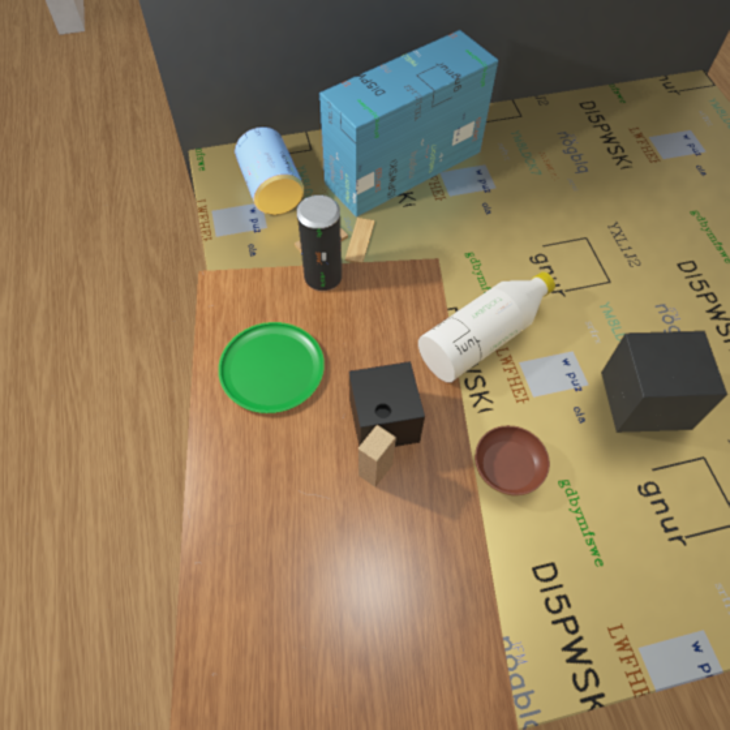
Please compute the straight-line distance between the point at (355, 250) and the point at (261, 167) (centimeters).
17.5 cm
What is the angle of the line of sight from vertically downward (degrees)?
31 degrees
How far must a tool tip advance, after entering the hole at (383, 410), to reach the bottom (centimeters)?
1.4 cm
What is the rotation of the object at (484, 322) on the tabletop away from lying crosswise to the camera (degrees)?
38 degrees
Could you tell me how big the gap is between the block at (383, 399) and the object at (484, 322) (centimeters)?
4.3 cm
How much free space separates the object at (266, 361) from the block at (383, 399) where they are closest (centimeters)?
4.1 cm
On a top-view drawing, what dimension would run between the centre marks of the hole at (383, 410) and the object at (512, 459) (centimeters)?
15.4 cm
